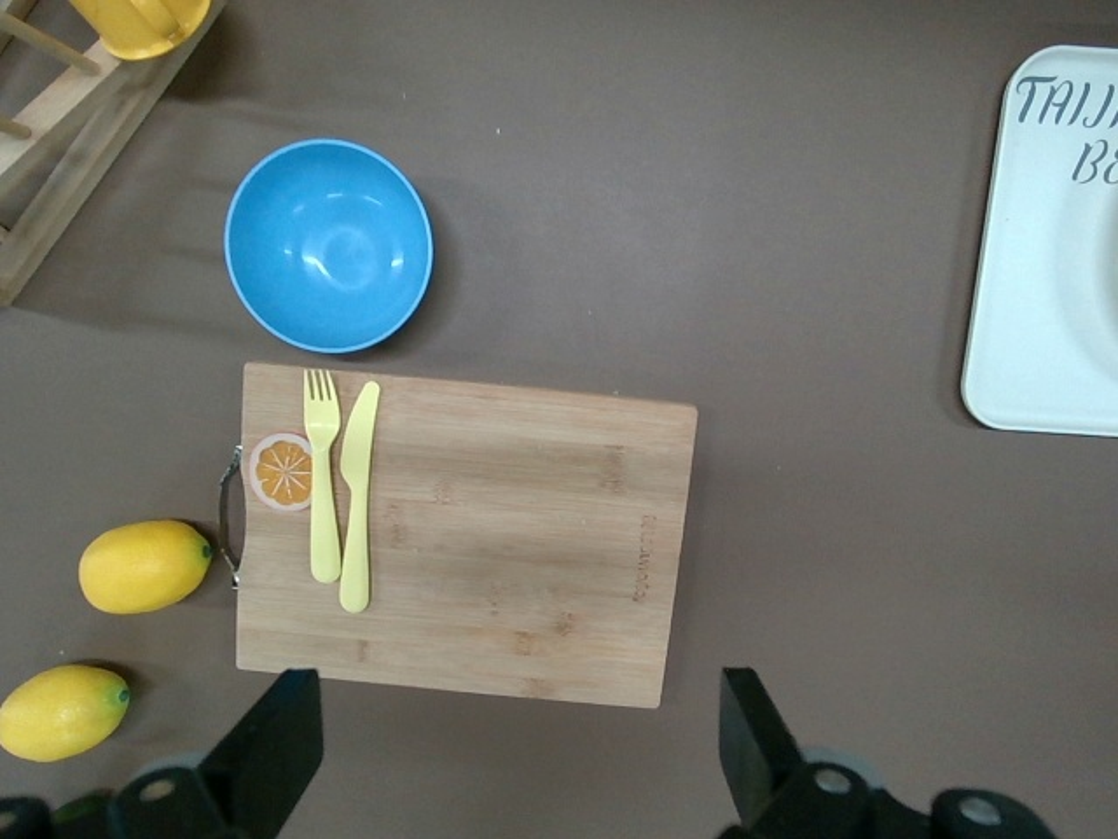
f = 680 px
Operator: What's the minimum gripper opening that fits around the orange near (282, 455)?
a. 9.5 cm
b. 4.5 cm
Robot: b
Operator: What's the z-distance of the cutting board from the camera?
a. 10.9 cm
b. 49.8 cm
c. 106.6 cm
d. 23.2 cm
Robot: b
